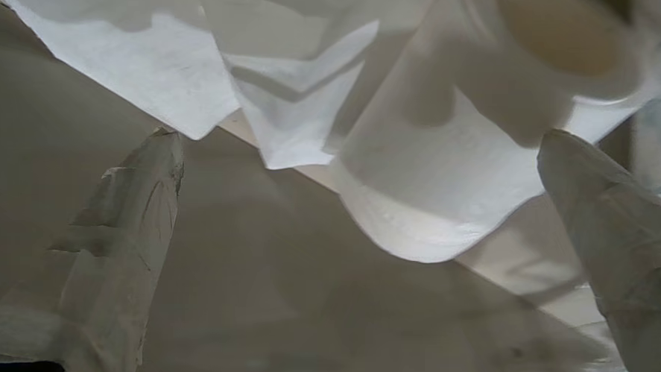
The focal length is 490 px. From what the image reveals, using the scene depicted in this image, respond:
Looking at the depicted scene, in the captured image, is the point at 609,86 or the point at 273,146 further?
the point at 273,146

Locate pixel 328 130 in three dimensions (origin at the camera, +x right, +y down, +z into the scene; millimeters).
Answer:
(-1, -22, 191)

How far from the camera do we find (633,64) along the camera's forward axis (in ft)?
0.395

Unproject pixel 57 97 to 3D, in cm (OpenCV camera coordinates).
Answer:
(-9.3, -3.0, 16.0)

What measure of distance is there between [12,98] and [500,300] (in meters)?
0.289

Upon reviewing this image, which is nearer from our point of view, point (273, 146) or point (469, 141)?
point (469, 141)

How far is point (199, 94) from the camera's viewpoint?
176 millimetres

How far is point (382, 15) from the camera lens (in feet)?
0.470

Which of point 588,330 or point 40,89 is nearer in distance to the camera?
point 40,89

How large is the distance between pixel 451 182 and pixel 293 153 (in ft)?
0.239

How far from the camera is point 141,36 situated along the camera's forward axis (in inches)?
6.16

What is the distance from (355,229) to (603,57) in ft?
0.471

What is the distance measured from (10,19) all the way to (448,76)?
0.482ft

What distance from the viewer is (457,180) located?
152mm

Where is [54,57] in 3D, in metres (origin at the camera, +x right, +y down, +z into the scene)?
(-0.097, -0.045, 0.164)

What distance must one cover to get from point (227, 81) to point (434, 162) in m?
0.078

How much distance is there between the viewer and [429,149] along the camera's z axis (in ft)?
0.498

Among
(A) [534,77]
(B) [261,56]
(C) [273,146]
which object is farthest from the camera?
(C) [273,146]

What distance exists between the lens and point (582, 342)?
368 mm

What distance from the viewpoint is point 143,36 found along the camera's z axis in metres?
0.157

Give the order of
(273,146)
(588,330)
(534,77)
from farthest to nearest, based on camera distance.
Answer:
(588,330), (273,146), (534,77)

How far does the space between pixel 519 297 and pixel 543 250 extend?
58 mm

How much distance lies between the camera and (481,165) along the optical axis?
14.3 centimetres
